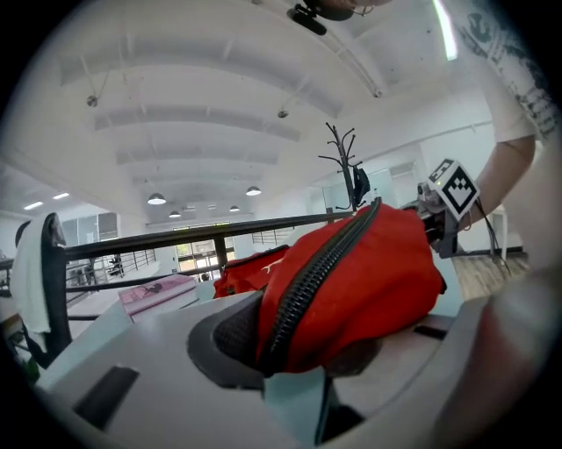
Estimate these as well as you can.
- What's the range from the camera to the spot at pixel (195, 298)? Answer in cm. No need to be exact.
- 37 cm
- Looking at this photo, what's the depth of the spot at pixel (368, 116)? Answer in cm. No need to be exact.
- 220 cm
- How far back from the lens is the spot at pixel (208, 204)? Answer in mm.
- 6241 mm
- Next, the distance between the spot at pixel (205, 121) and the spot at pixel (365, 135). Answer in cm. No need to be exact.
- 377 cm
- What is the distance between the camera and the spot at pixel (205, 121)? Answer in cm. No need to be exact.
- 237 cm
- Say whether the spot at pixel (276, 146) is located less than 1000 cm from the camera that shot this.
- Yes
